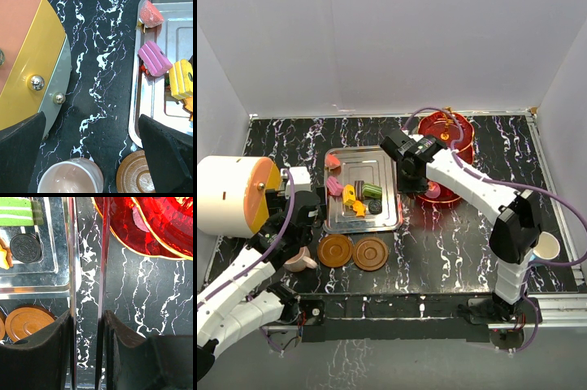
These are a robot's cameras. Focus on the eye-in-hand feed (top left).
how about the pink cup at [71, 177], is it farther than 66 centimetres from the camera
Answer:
No
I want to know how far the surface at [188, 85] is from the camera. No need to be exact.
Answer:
26 centimetres
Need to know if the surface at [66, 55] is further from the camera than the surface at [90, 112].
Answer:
No
